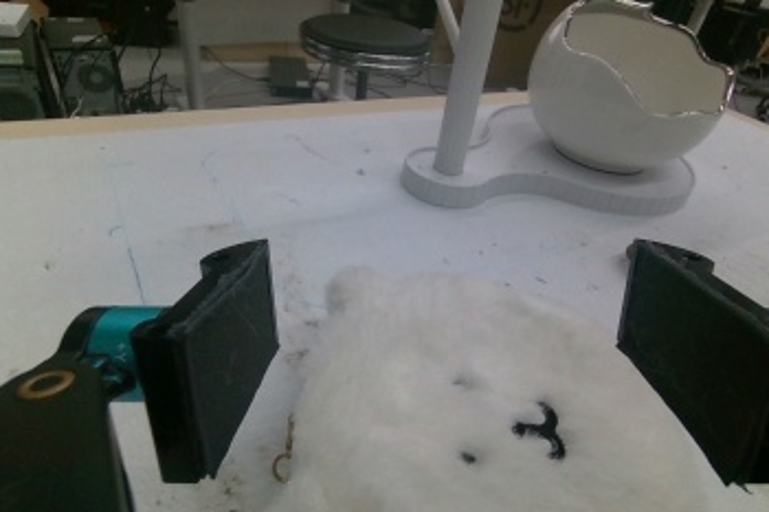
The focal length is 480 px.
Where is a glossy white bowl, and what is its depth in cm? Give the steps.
Position in the image: (633, 115)
Edge pixels: (543, 37), (700, 141)
Size in the image = √((700 − 543)² + (141 − 37)²) = 188 px
True size ≈ 12.8 cm
Distance = focal length × true size / size in the image = 480 × 12.8 / 188 = 32.7 cm
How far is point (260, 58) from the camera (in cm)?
227.4
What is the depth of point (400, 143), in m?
0.367
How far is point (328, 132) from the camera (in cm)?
36.4
